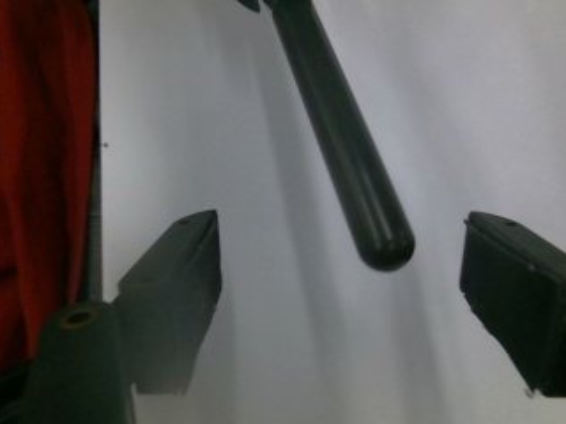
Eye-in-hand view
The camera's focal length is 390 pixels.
How far off is the spot at pixel column 446, row 343 from whoever took this picture, in m? Digits only.
0.140

How far off is the spot at pixel column 130, row 126 from whoever took this picture, in m? Digits only.
0.175

How far off is the spot at pixel column 358, row 329 from whoever took this picture, in m? Digits only.
0.146

How far off is the spot at pixel column 469, row 324 from whoever took this picture, in m? Digits only.
0.139

